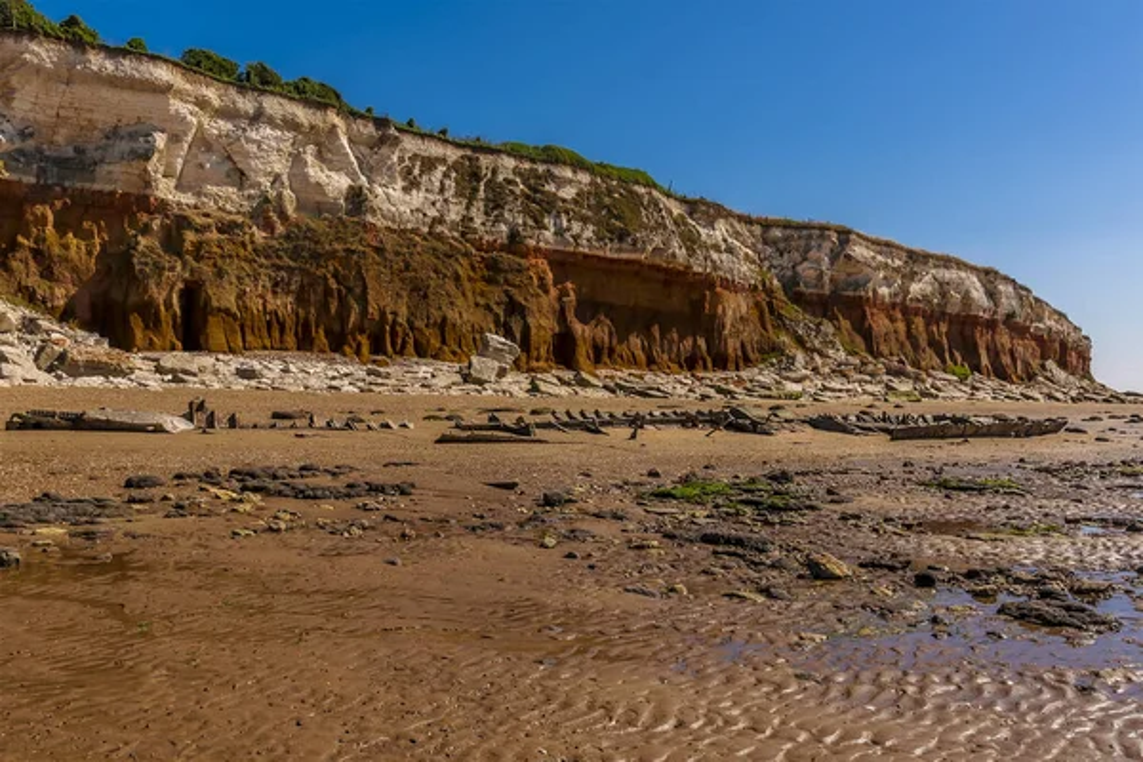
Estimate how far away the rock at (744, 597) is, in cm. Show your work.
Opposite edges: (723, 593), (765, 599)
Actual size: about 36.2 cm
Size in pixels = sqrt((765 - 723)^2 + (599 - 593)^2) = 42 px
Focal length: about 820 px
Depth = focal length * actual size / size in pixels = 820 * 36.2 / 42 = 706.8 cm
